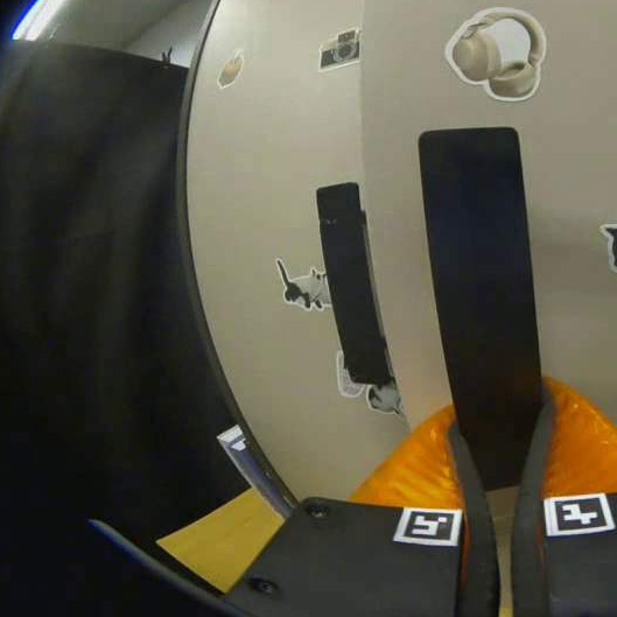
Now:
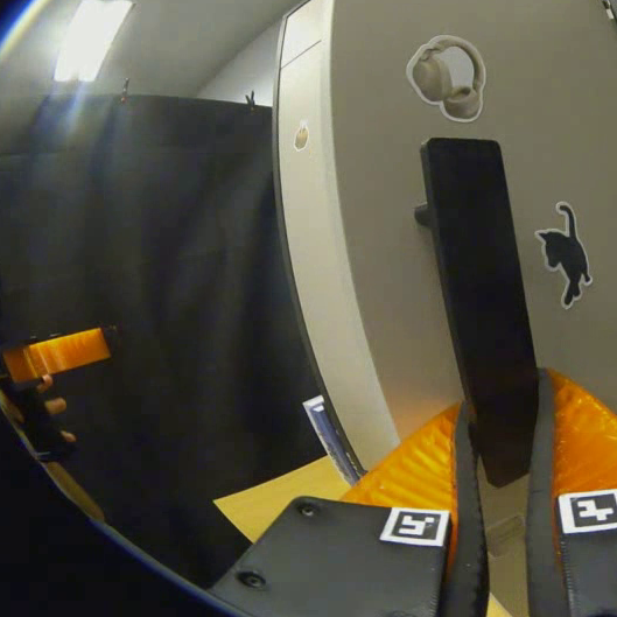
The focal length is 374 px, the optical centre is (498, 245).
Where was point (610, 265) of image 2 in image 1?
out of view
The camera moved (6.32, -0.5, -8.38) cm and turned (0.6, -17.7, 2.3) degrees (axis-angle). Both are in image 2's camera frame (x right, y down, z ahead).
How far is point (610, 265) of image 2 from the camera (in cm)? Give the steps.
Same point in image 1: out of view, so can't triangulate
Depth by eye: about 20.2 cm
